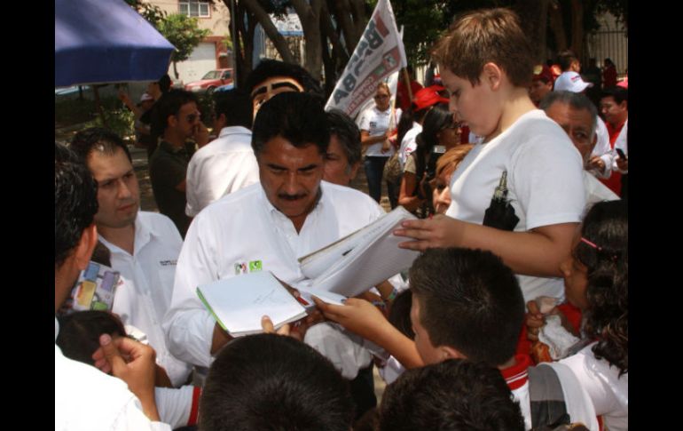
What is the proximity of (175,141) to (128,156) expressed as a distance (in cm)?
247

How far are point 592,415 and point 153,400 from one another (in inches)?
46.4

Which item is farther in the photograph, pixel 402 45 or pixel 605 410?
pixel 402 45

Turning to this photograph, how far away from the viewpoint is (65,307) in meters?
2.44

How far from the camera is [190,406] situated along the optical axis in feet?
7.63

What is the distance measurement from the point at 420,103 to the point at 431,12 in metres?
15.5

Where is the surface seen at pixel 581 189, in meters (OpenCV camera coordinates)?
(0.76, -0.08, 2.37)

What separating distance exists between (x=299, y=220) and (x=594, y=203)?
40.0 inches

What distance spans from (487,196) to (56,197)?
4.75ft

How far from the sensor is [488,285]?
78.9 inches

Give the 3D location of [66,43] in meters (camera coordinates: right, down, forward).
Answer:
(-1.43, -0.90, 3.88)

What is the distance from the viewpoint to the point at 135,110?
9422mm

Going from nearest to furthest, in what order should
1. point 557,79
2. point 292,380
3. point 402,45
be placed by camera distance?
point 292,380
point 402,45
point 557,79

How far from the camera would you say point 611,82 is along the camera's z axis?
49.6 feet

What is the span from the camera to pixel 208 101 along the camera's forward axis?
2398 cm

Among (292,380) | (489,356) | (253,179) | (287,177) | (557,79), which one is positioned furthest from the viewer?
(557,79)

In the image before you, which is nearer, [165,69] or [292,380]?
[292,380]

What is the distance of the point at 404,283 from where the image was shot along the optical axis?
301cm

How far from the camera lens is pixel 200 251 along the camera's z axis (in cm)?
247

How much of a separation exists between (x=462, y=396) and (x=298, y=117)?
54.3 inches

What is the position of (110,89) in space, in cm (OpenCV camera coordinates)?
(-1193, -651, 3844)

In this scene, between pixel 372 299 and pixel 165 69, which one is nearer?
pixel 372 299

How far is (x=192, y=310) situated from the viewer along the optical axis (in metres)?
2.38
